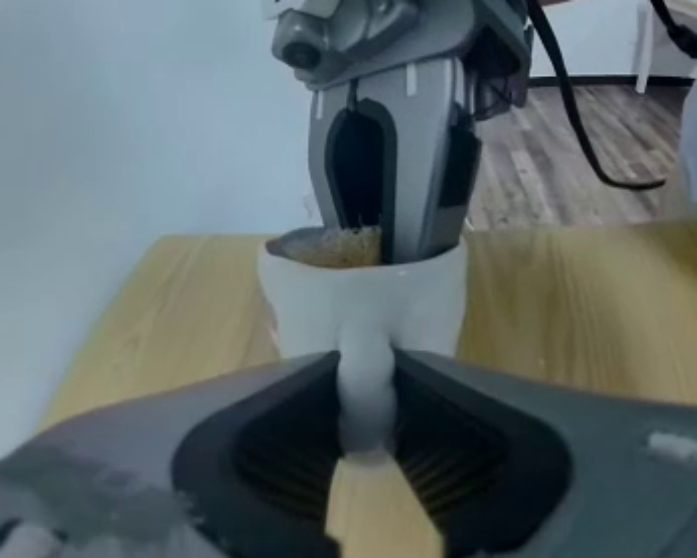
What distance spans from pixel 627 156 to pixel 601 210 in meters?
0.47

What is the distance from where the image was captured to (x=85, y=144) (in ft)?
0.87

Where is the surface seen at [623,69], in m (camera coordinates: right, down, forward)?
(2.017, -1.348, 1.360)

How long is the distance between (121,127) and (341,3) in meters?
0.37

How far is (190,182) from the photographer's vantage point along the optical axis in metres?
0.44

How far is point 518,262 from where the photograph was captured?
0.734 ft

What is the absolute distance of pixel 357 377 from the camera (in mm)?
99

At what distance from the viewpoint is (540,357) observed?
182 millimetres

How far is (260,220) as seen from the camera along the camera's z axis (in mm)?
645

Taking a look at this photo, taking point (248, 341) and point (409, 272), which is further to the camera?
point (248, 341)

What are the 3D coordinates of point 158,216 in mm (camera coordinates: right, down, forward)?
(-274, -77, 390)

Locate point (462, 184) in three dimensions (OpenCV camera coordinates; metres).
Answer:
(0.043, -0.034, 0.105)

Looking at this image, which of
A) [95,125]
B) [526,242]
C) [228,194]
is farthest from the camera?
[228,194]

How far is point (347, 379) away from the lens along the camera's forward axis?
99mm

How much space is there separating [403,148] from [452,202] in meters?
0.03

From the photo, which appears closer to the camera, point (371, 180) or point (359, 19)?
point (359, 19)

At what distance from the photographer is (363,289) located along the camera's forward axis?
0.376ft

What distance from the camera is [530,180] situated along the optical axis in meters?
1.19

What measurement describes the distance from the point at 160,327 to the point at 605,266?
0.40m

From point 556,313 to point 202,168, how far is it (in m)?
0.52

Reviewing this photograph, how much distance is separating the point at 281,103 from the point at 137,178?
0.47 meters

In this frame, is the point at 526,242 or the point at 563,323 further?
the point at 526,242

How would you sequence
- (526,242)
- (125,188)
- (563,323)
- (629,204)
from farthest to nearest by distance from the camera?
(629,204) > (125,188) > (526,242) > (563,323)
